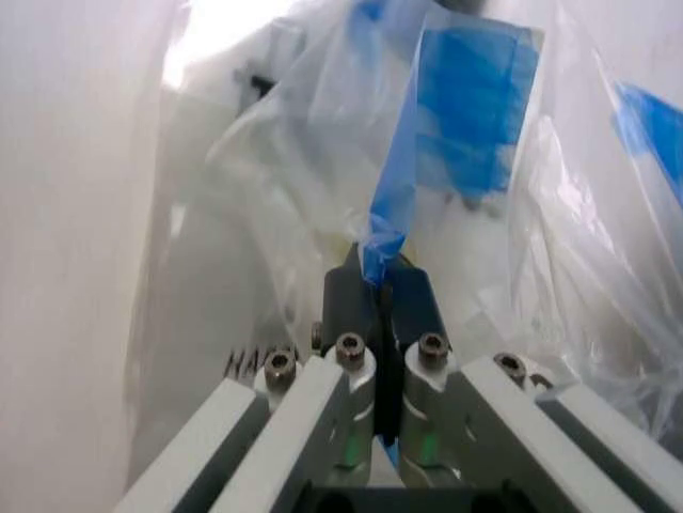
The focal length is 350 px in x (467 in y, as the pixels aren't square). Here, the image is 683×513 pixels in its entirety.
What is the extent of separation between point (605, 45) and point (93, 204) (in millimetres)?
492

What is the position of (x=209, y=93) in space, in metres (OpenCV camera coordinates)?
(-0.083, -0.080, 0.223)

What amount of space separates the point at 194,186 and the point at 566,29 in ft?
1.177

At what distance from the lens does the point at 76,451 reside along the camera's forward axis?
32.6cm

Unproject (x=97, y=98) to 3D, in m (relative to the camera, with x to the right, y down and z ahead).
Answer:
(-0.166, -0.083, 0.237)

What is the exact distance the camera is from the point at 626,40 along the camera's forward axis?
0.361 m

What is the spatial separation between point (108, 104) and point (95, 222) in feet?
0.229

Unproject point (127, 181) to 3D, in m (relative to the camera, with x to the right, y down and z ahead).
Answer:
(-0.159, -0.044, 0.261)

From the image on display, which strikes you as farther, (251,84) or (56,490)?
(56,490)

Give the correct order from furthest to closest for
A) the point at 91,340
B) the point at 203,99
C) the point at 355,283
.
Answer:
the point at 91,340
the point at 203,99
the point at 355,283

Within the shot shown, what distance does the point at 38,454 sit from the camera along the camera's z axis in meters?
0.316

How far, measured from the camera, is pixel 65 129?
0.238 meters

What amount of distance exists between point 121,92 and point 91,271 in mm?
112

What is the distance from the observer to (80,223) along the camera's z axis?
261 millimetres

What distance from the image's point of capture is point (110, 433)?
0.330 meters

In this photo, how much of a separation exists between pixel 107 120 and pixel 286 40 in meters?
0.135

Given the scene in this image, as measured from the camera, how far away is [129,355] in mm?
282

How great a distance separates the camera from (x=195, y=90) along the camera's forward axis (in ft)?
0.722

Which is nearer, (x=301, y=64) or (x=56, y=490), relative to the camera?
(x=301, y=64)

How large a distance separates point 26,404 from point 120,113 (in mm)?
212

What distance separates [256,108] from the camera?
23.1 centimetres

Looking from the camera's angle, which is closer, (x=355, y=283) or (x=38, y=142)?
(x=355, y=283)

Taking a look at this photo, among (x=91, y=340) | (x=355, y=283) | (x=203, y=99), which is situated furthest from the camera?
(x=91, y=340)
